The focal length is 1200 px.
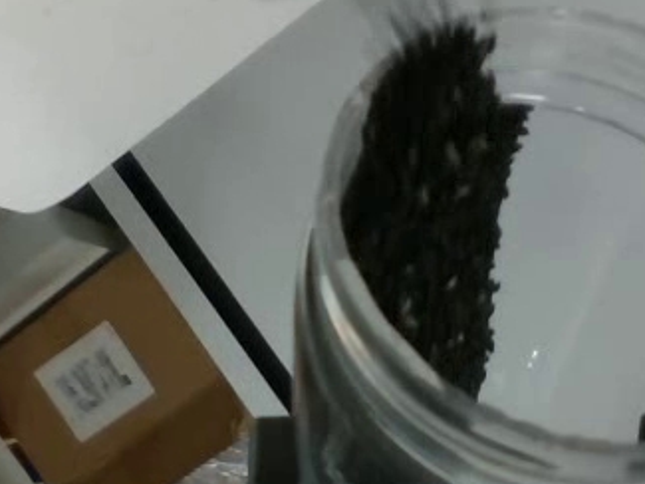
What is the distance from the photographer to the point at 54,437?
127.5 centimetres

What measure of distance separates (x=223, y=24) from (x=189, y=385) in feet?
2.033

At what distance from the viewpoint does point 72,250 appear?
1191 millimetres

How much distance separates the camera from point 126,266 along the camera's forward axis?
1264 millimetres

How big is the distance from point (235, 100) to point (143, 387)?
0.341 meters

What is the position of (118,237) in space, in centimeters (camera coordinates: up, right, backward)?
(0.5, -21.8, -127.5)

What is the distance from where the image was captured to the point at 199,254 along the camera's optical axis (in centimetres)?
88.7

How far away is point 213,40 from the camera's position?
27.52 inches

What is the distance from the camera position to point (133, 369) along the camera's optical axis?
1.257 metres

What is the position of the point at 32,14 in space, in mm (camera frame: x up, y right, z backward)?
(100, -127, -536)

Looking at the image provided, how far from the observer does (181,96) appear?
745 millimetres

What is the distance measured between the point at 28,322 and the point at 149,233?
0.351 m

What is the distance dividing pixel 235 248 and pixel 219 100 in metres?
0.136

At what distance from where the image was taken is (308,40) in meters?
1.071

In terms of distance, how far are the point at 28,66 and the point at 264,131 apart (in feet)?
1.700

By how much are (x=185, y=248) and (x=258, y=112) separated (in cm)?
23.1

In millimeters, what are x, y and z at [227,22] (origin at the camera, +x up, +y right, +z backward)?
(124, -54, -689)

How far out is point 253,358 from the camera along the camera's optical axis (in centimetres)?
88.1
